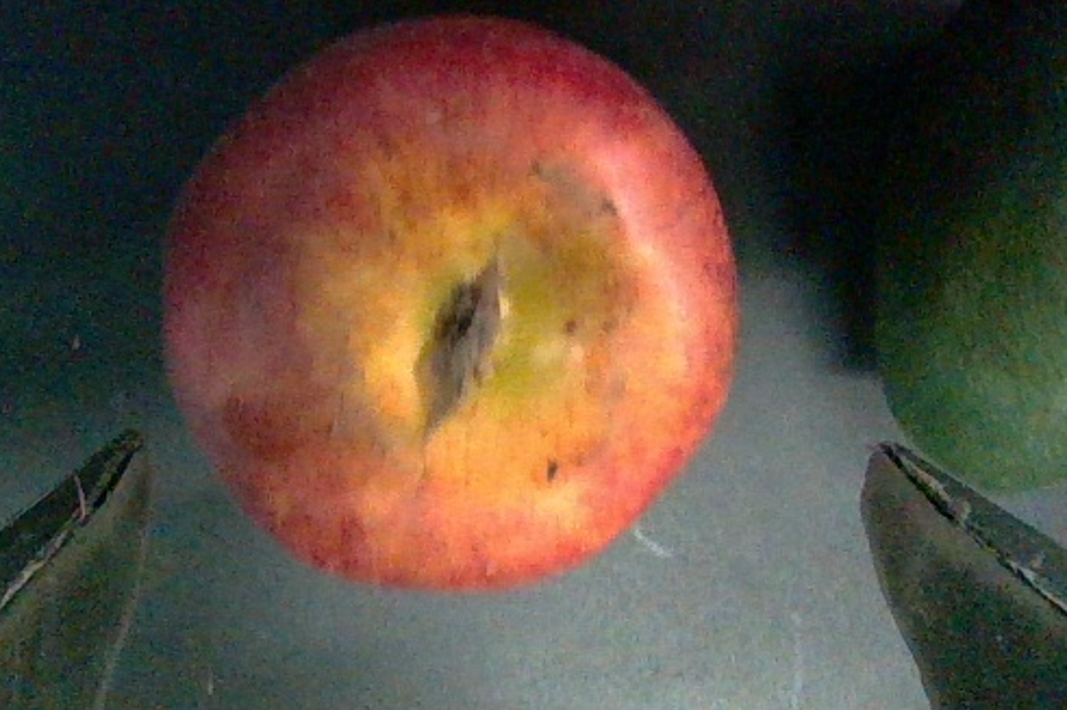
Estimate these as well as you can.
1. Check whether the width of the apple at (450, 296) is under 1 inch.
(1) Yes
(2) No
(2) No
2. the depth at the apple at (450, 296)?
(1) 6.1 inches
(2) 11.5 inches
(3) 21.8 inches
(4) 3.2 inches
(4) 3.2 inches
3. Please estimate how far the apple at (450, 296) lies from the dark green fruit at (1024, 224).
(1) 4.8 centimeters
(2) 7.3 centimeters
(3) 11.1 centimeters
(2) 7.3 centimeters
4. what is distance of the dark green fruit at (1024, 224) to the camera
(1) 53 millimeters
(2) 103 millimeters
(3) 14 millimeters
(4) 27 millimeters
(2) 103 millimeters
